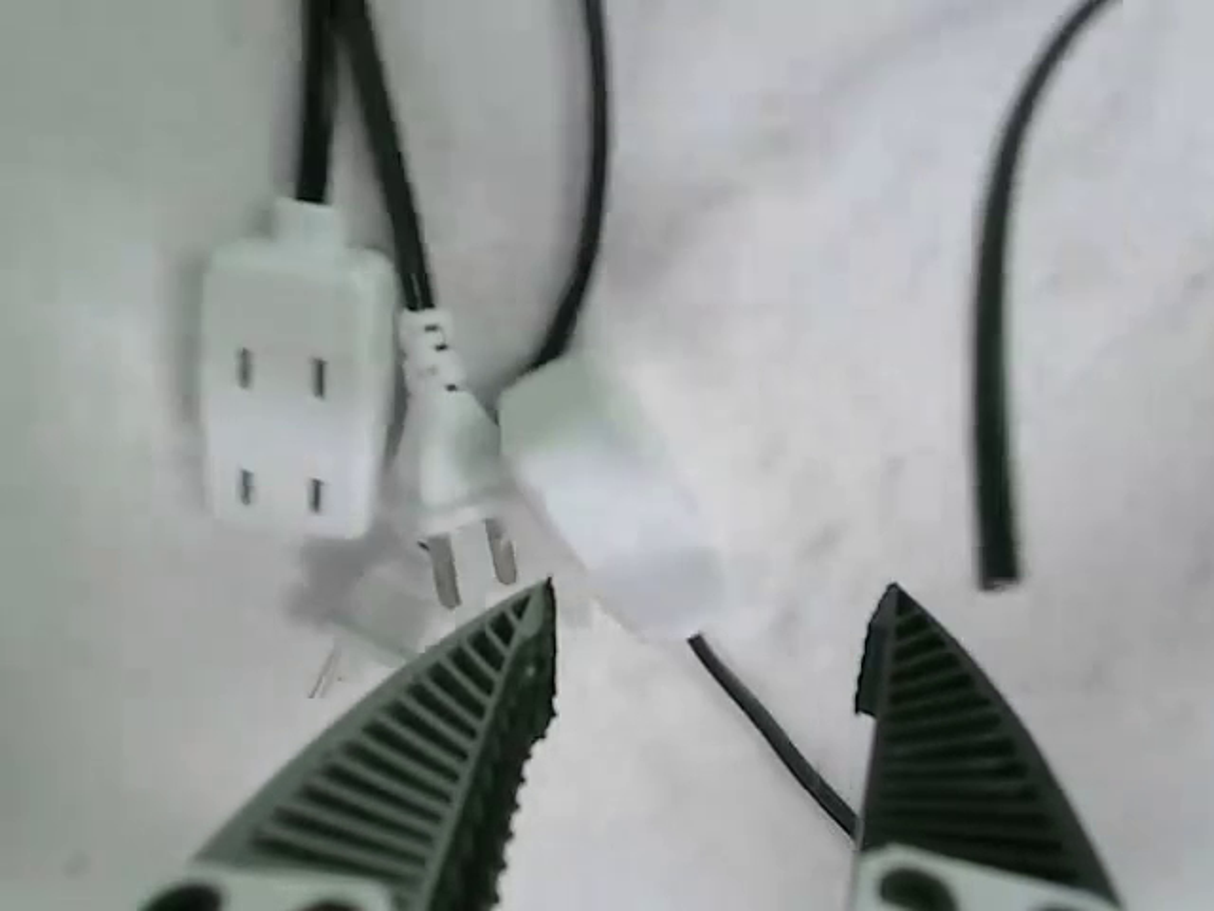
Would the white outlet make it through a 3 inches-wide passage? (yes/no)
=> yes
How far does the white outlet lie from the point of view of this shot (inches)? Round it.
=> 6 inches
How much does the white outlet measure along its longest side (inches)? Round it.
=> 2 inches
